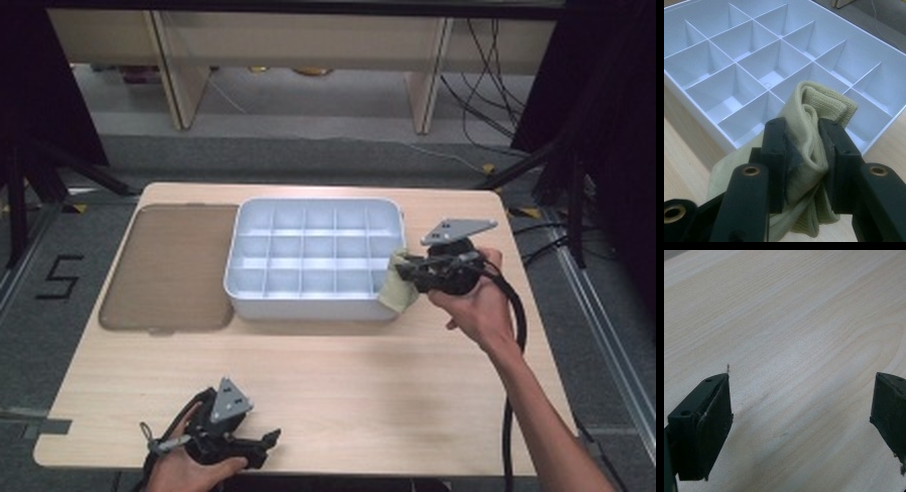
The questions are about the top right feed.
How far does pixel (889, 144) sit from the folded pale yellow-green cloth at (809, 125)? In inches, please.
9.6 in
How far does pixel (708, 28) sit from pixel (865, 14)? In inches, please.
69.7 in
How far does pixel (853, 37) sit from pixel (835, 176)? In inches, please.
11.2 in
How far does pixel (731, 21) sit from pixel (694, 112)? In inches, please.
7.9 in
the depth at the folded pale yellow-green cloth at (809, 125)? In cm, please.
9.2 cm
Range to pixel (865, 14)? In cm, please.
177.5 cm
